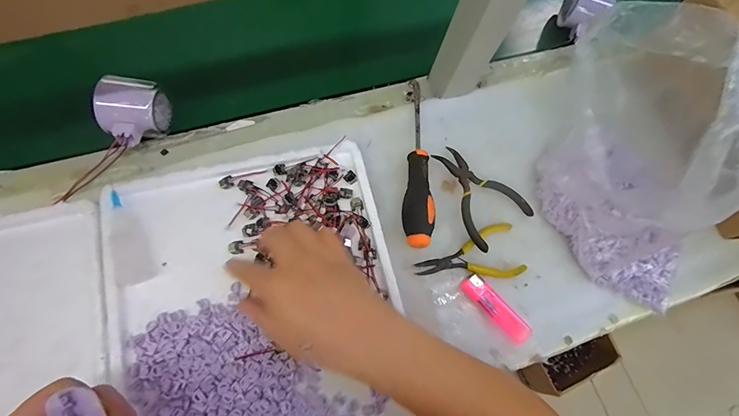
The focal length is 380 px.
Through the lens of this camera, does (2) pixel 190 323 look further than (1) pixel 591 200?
No

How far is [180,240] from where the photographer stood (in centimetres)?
36.2

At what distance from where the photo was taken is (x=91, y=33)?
0.454m

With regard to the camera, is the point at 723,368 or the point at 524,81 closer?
the point at 524,81

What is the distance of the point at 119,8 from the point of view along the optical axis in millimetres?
275

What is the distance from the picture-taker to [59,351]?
12.86 inches

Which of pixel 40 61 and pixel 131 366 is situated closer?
pixel 131 366

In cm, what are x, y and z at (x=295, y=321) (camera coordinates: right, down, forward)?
(-5.4, 8.3, 27.8)

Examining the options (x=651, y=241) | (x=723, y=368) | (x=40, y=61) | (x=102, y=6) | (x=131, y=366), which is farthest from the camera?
(x=723, y=368)

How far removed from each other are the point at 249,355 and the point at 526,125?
0.381 meters

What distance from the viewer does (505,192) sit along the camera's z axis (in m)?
0.419

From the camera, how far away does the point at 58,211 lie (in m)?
0.357

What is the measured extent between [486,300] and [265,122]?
30.4 cm

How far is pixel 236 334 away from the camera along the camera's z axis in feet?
1.104

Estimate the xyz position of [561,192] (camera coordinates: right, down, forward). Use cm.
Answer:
(20.7, -1.6, 41.3)

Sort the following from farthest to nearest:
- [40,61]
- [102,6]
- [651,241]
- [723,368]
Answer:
[723,368]
[40,61]
[651,241]
[102,6]

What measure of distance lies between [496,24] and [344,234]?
24.1 cm

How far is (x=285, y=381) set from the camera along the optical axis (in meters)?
0.328

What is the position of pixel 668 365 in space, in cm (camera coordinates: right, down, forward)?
(144.7, 76.2, 185.5)

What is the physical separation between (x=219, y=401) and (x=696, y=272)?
508mm

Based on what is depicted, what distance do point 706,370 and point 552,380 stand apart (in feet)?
4.530

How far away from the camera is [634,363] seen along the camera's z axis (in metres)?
1.953

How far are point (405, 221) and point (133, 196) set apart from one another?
0.263 metres
